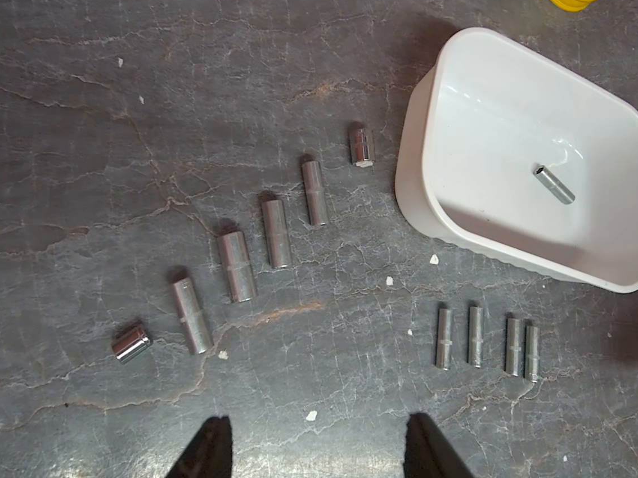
Where is the long silver socket at x=233, y=241 left-right relative to the gripper fingers, and how far in centimetres? Reply in plain English.
From here, 5.9 cm left.
Could you work out how far sideways the hand needs to shift to line up with the slim socket at x=311, y=168 in centimetres? Reply in plain English.
Something like 0.4 cm left.
Teleop check — nudging the hand 9 cm forward, would it still be short of the slim socket at x=311, y=168? Return a boolean.
True
What forward advance puts the fingertips level with the long silver socket at x=233, y=241 in centimetres? Reply in plain English.
The long silver socket at x=233, y=241 is 17.0 cm ahead.
